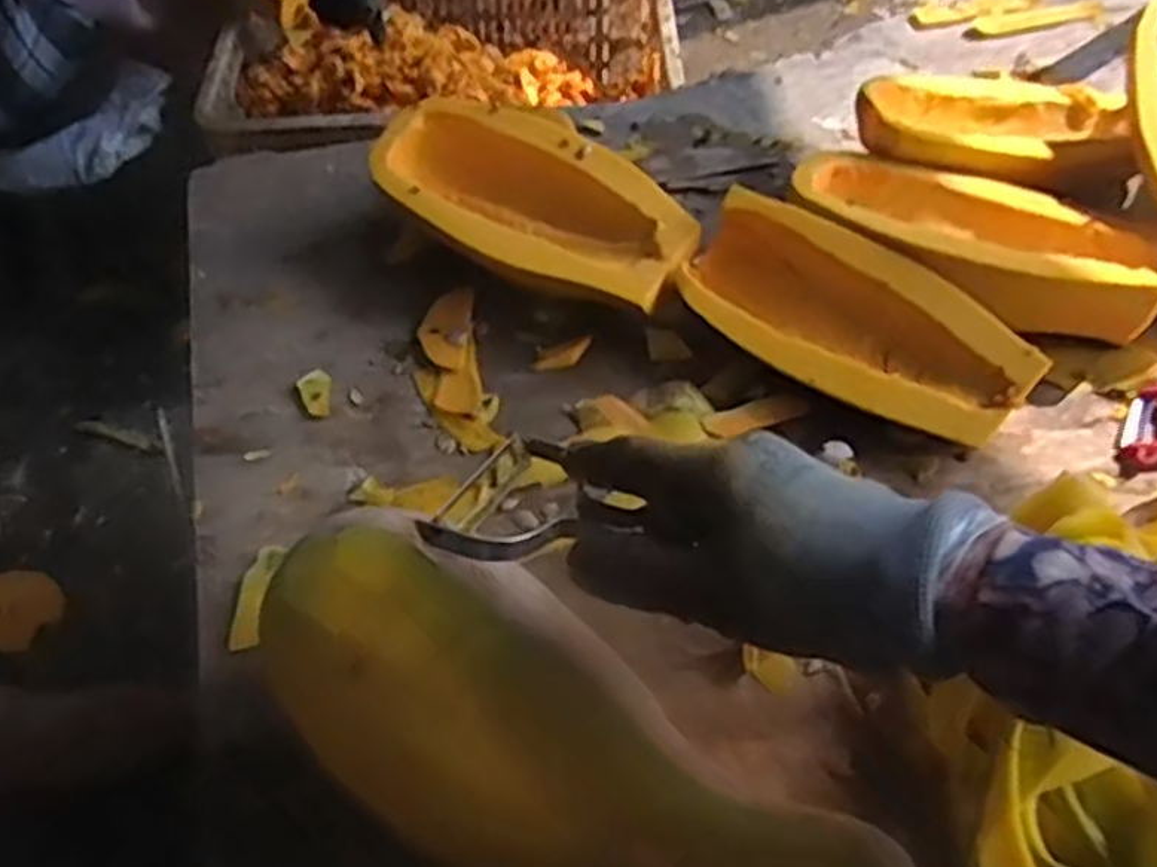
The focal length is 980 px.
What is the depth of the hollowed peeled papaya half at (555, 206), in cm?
70.3
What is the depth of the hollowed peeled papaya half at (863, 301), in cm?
63.9
